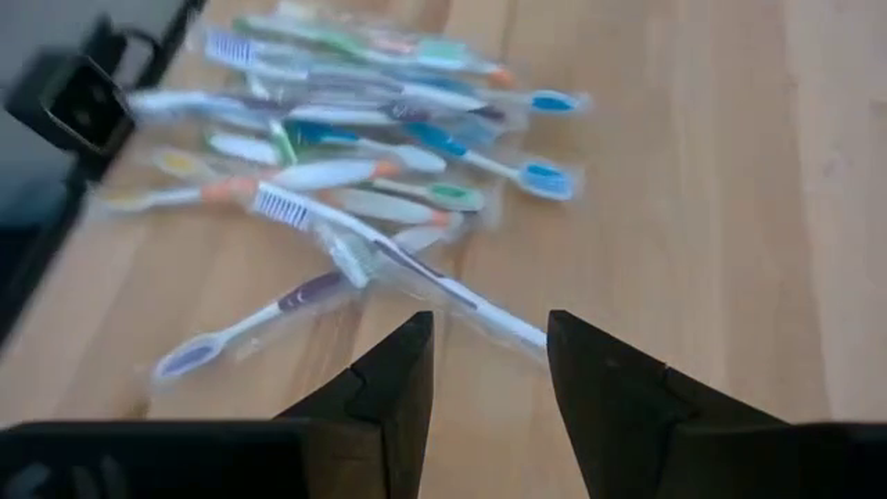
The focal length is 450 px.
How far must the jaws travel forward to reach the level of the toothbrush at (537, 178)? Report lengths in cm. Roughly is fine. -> 16
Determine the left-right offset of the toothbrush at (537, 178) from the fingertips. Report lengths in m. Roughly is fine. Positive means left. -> -0.04
